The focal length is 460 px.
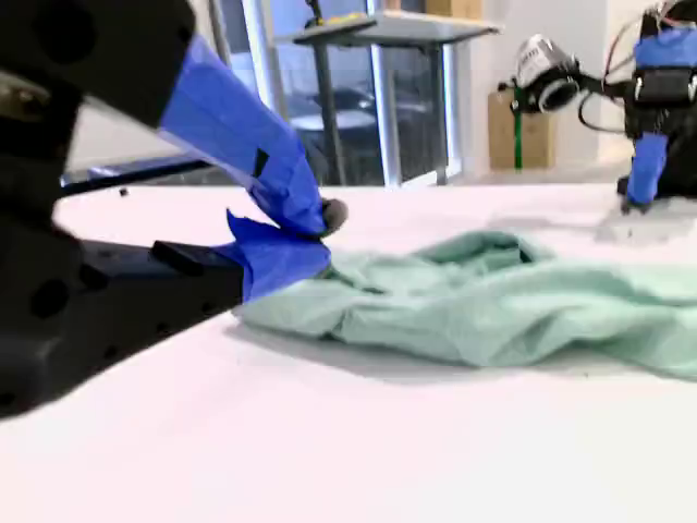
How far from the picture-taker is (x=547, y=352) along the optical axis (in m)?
0.194
